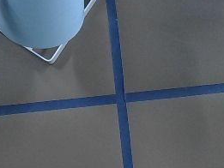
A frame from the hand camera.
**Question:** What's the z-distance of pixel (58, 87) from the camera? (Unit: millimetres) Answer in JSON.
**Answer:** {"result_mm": 411}

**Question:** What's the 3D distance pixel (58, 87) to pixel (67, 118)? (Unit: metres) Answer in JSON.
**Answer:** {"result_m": 0.033}

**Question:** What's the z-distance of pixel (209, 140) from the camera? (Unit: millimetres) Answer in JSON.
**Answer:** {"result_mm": 405}

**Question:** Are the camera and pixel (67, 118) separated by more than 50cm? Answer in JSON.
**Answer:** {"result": false}

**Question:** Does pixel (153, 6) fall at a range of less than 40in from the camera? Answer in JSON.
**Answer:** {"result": true}

